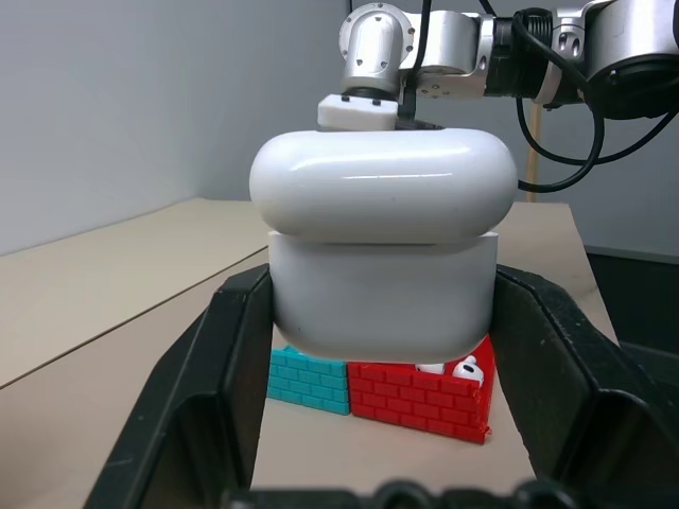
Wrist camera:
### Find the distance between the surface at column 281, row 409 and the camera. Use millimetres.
about 240 millimetres

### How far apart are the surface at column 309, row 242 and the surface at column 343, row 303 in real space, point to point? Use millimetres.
about 15 millimetres

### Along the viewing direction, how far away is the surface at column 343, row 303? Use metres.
about 0.089 metres

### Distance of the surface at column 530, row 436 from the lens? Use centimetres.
about 7.3 centimetres

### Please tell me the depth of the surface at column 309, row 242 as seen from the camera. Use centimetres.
about 8.7 centimetres

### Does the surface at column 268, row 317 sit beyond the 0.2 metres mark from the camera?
no

